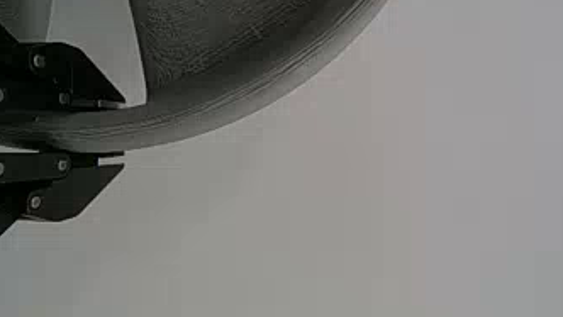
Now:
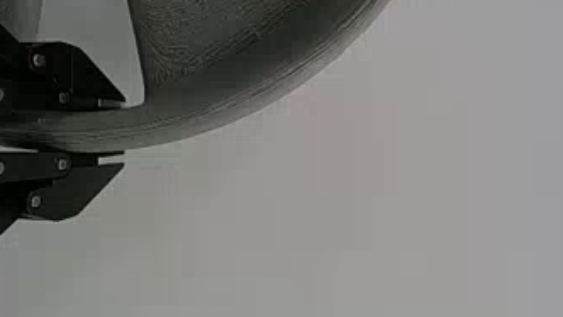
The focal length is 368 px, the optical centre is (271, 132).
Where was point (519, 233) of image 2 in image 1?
[516, 301]
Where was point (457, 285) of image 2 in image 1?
out of view
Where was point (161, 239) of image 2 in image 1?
[149, 287]
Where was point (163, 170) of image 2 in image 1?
[157, 216]
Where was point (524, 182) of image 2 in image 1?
[518, 247]
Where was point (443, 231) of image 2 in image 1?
[435, 295]
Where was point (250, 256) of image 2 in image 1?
[236, 310]
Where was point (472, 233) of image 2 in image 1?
[466, 298]
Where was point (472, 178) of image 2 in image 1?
[463, 241]
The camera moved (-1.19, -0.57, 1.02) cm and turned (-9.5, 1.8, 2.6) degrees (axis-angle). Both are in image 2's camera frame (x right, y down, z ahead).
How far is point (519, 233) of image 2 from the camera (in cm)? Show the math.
Same point in image 1: (516, 301)
Lens distortion: small
With the camera's turn undone = (516, 301) rotated by (9.5, -1.8, -2.6) degrees = (492, 219)
Parallax in x = 492 - 519 = -27 px
Pixels from centre = 492 - 271 = 221 px
Depth = (focal length * move right - pixels from centre * move ahead) / parallax = (368 * (-1.19) - 221 * 1.02) / (-27) = (-437.92 - 225.42) / (-27) = -663.34 / (-27) = 24.6 cm
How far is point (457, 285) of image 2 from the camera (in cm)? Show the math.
Same point in image 1: out of view, so can't triangulate
Estimated depth: about 24.8 cm
